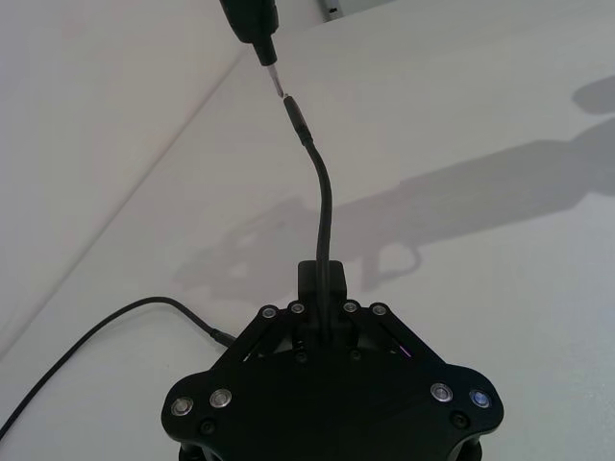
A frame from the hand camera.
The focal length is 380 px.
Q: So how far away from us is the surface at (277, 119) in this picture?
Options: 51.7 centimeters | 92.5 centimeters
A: 51.7 centimeters
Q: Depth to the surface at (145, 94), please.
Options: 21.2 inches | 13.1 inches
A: 21.2 inches
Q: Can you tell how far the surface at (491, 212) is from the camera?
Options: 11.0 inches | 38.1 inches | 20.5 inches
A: 11.0 inches
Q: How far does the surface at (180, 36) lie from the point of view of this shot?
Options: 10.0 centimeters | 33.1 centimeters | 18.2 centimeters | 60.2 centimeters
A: 60.2 centimeters
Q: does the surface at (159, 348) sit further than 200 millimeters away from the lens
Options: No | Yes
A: Yes
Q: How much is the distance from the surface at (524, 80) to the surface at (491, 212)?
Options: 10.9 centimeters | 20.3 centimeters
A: 20.3 centimeters
